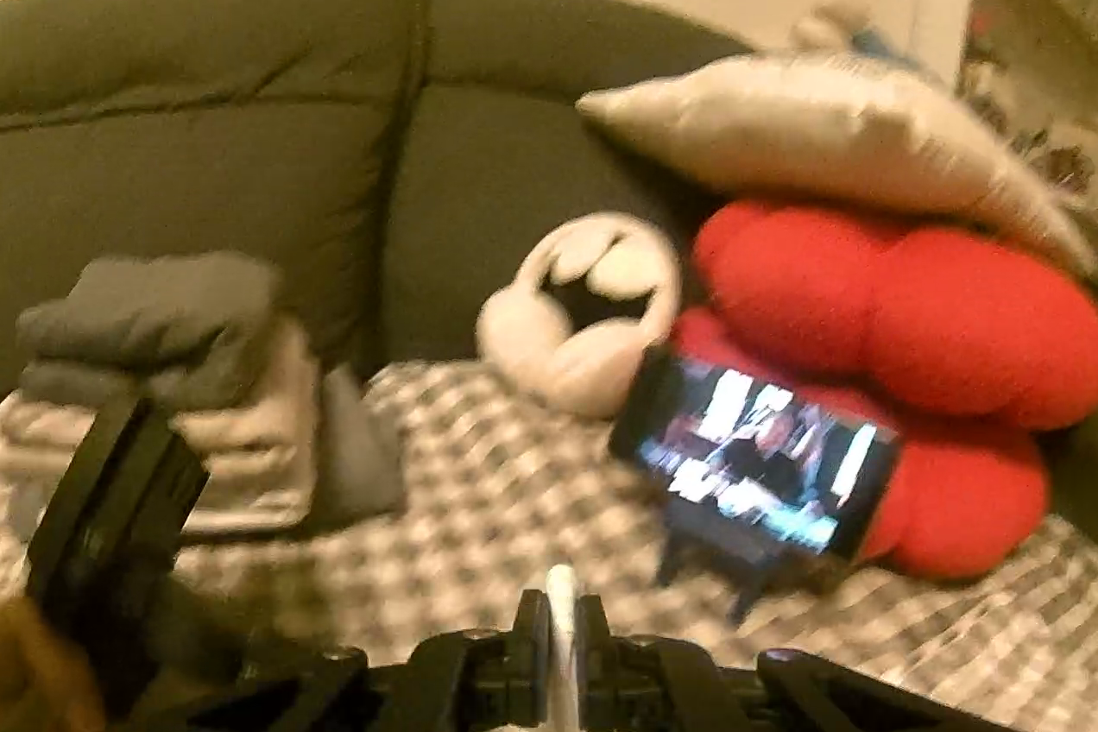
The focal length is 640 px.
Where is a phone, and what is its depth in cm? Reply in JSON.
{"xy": [759, 457], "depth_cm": 34.4}
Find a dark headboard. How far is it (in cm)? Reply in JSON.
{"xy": [172, 112], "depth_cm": 44.1}
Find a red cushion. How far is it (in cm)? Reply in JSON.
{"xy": [905, 328], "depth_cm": 34.3}
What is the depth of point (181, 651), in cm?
16.9
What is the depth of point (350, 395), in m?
0.45
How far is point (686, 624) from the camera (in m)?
0.35
